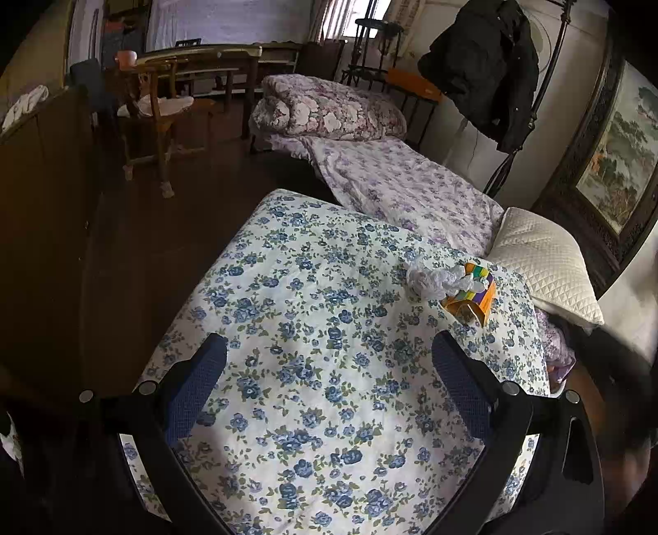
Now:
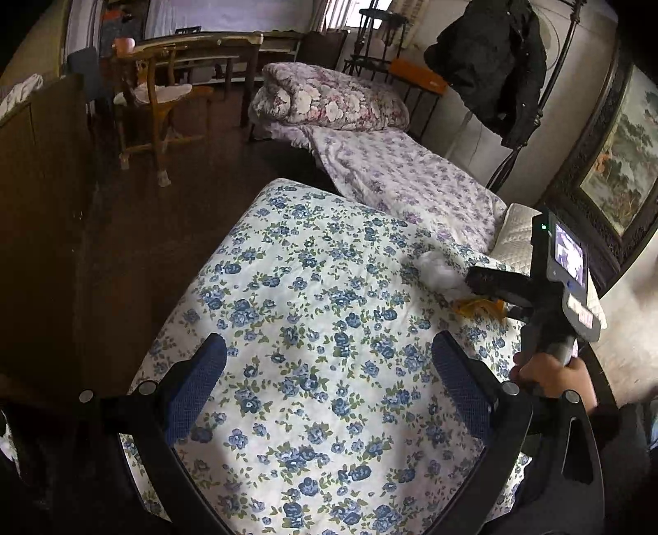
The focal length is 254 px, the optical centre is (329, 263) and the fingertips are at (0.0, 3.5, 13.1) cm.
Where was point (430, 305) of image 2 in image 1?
[420, 303]
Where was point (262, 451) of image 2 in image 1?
[260, 434]
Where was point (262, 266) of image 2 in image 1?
[262, 269]
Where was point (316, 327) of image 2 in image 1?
[311, 323]
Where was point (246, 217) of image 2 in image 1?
[247, 224]
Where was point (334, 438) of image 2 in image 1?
[327, 423]
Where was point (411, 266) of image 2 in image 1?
[402, 267]
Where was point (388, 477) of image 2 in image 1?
[379, 462]
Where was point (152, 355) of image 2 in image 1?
[162, 348]
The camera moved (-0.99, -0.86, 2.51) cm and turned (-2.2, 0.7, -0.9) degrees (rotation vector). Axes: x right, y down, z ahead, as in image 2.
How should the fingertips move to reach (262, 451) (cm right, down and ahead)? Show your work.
In image 1: (260, 434)
Lens distortion: too large to triangulate
Depth ≈ 14.5 cm
Right of the camera ≈ -5.0 cm
Down from the camera ≈ 13.9 cm
From the fingertips = (right, down, depth) - fingertips = (-5.0, 13.9, 14.5) - (0.0, 3.5, 13.1) = (-5.0, 10.4, 1.4) cm
Between the fingers? no
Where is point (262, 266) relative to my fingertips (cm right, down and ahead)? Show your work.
In image 1: (262, 269)
Lens distortion: small
Without the rotation = (262, 269) rotated by (2.2, -0.7, 0.9) degrees = (259, 258)
Shift in y = 258 - 266 = -8 px, too small to triangulate
Depth ≈ 25.5 cm
Right of the camera ≈ -6.9 cm
Down from the camera ≈ 0.3 cm
From the fingertips = (right, down, depth) - fingertips = (-6.9, 0.3, 25.5) - (0.0, 3.5, 13.1) = (-6.9, -3.2, 12.4) cm
Between the fingers? no
